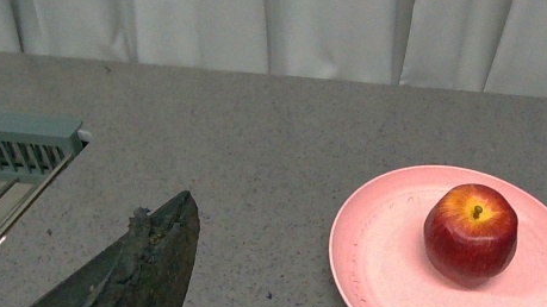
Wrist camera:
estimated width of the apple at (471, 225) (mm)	82
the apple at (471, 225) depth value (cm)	38.4
